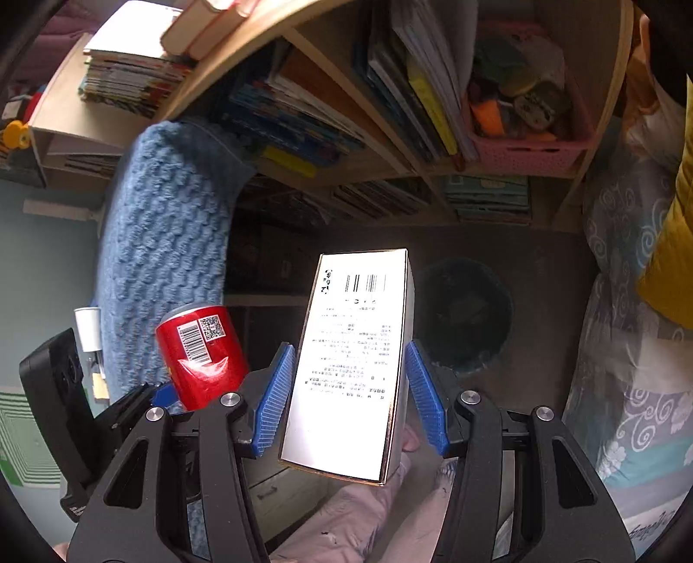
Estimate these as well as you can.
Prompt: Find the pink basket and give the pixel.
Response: 529,152

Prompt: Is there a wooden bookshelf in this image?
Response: yes

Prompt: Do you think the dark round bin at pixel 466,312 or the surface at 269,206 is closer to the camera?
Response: the dark round bin at pixel 466,312

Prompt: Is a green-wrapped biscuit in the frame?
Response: no

